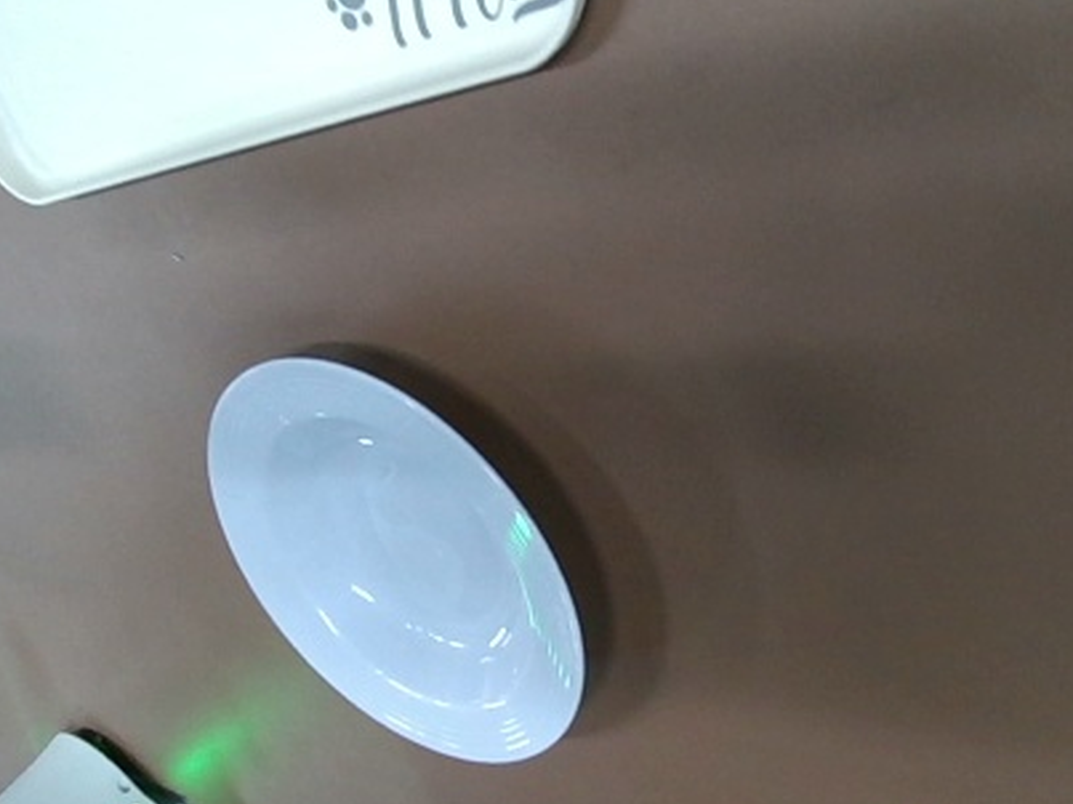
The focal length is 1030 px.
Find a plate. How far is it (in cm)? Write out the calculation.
Pixel: (392, 555)
Edge pixels: (226, 391), (567, 732)
Size in pixels = √((567 − 226)² + (732 − 391)²) = 482 px
True size ≈ 21.5 cm
Distance from the camera = focal length × true size / size in pixels = 1030 × 21.5 / 482 = 45.9 cm
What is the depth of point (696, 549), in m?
0.41
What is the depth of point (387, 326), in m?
0.44
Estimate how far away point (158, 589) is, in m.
0.68
